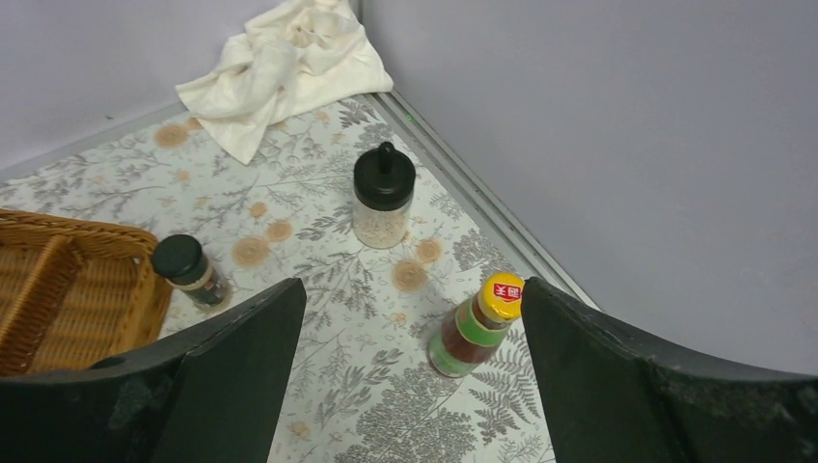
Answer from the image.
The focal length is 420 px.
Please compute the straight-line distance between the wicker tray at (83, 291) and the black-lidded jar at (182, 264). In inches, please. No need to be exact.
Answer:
7
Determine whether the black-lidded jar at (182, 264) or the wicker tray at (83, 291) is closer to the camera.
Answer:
black-lidded jar
